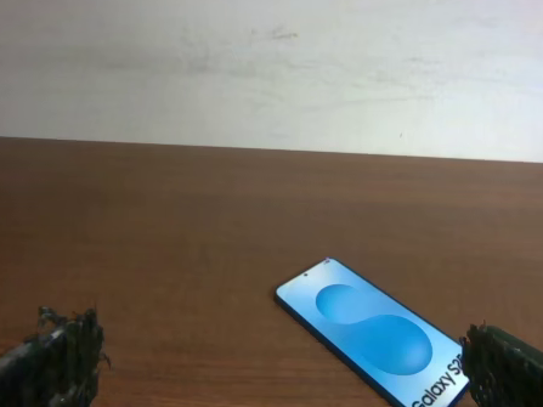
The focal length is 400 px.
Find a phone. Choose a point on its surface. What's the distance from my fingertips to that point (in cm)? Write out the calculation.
Where the fingertips would meet: at (287, 343), depth ≈ 9.5 cm
Phone: at (391, 346), depth ≈ 29.5 cm
Forward = object depth − fingertip depth = 29.5 − 9.5 = 20.0 cm
Right of the fingertips ≈ 7.6 cm
Down from the fingertips ≈ 7.4 cm
Straight-line distance = √(forward² + right² + down²) = √(20.0² + 7.6² + 7.4²) = 22.6 cm
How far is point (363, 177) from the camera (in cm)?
55.2
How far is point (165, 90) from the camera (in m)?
0.58
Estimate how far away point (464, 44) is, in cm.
53.1
